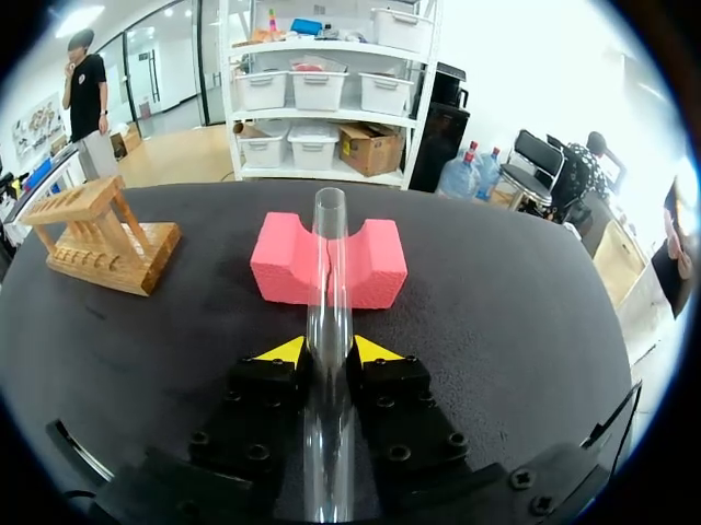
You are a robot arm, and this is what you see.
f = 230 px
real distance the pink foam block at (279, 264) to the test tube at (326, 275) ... 2.5 cm
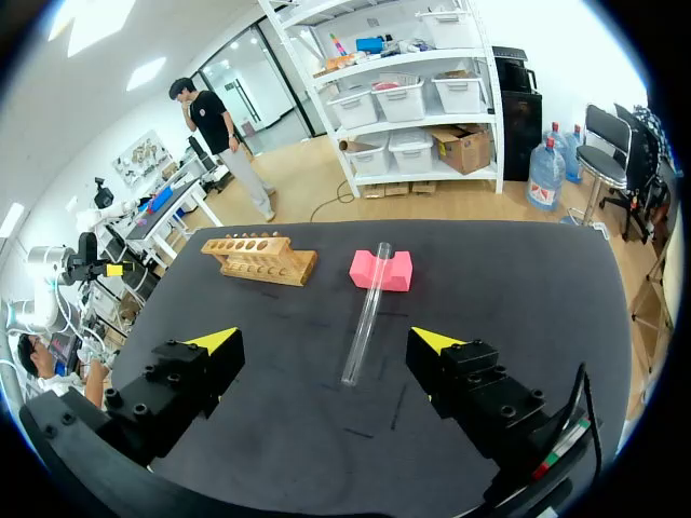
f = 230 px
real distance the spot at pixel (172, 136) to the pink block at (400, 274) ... 536.2 cm
